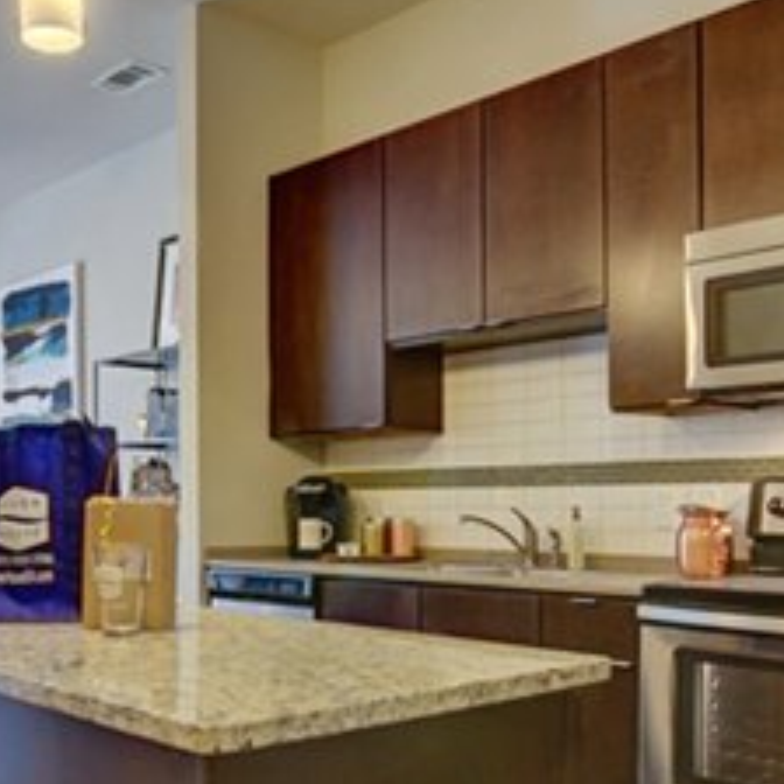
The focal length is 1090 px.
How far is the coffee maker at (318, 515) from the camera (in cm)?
432.4
